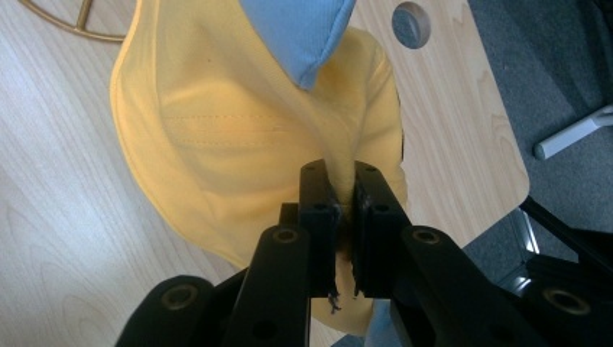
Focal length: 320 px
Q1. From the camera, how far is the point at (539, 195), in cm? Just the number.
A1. 128.8

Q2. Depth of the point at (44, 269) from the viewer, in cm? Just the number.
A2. 23.3

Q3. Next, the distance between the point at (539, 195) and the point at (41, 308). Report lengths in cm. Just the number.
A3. 157.1

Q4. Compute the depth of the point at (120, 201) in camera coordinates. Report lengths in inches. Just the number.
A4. 9.8

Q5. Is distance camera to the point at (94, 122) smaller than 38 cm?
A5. Yes.

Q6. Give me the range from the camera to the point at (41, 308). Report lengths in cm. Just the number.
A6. 23.2

